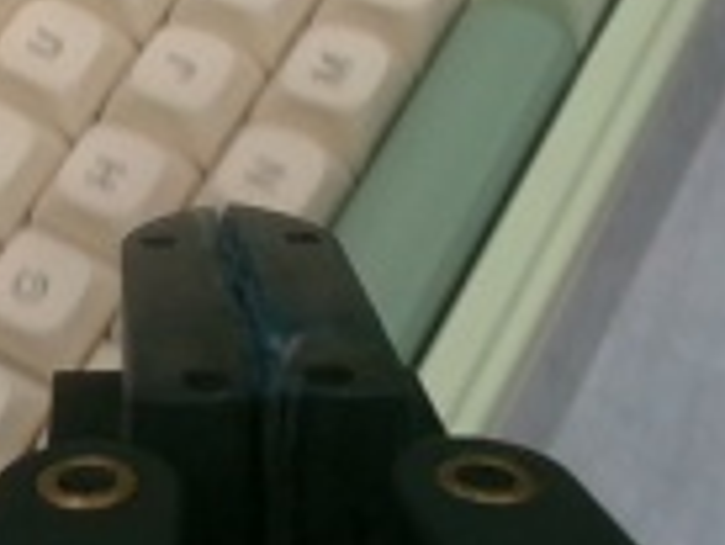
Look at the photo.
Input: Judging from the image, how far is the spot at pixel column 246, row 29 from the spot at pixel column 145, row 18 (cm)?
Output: roughly 1.5 cm
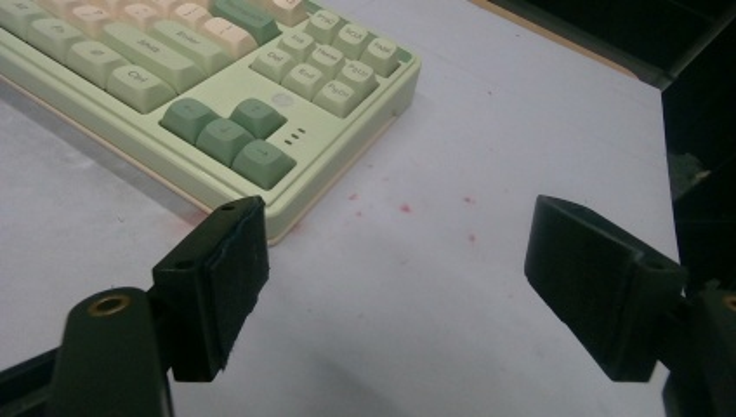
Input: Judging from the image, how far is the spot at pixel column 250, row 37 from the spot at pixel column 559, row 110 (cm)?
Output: roughly 24.4 cm
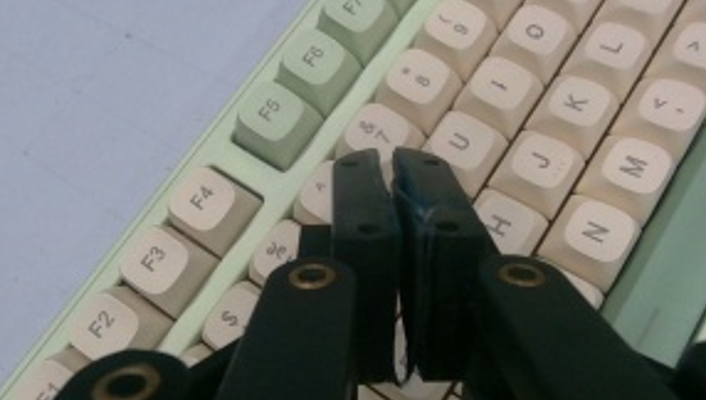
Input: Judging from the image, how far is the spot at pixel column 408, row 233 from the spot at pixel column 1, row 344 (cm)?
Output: roughly 15.3 cm
